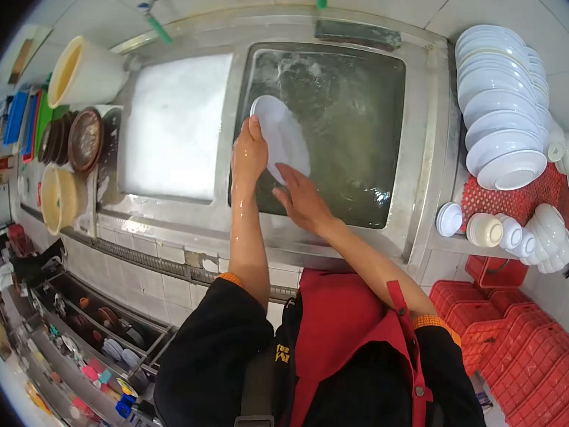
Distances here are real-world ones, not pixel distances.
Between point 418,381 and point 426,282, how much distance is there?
157.0 centimetres

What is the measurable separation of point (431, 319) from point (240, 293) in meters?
0.32

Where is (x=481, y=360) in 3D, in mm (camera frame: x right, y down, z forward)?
(1252, 953, 769)

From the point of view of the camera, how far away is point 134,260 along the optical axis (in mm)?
1796

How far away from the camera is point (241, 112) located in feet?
1.78

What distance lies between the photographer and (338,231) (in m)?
0.41

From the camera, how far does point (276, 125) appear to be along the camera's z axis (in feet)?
1.70

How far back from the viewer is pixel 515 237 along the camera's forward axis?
1.142ft

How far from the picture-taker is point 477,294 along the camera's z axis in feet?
3.47

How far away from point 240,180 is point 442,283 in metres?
1.64

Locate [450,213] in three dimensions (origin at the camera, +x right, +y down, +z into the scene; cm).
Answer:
(41.2, -0.4, 45.0)

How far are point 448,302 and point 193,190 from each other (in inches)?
61.56

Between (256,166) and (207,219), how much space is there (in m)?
0.31

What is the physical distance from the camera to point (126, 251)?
1.81 meters

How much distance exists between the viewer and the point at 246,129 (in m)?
0.38

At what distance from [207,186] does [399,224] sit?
0.53 metres

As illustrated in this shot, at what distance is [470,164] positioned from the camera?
400mm

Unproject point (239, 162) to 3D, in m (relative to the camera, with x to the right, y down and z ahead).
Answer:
(-0.077, -0.087, 0.372)
